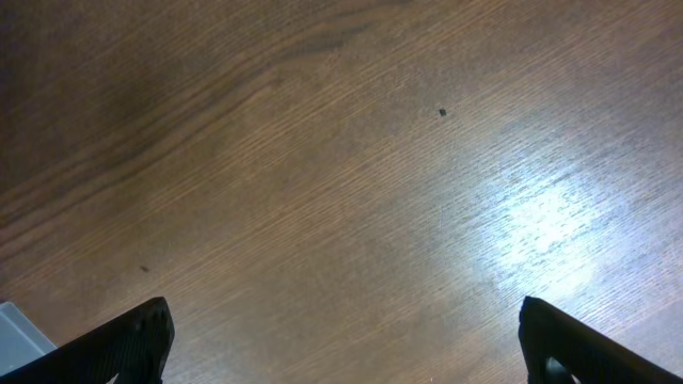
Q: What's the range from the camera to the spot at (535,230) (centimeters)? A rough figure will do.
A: 24cm
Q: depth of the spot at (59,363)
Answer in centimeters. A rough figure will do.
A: 6cm
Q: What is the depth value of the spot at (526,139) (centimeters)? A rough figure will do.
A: 23cm
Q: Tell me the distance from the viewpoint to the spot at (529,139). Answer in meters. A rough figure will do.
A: 0.23m
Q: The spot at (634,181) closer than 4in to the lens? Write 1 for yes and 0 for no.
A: 0
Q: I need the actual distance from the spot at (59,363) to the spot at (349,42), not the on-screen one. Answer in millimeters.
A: 202mm
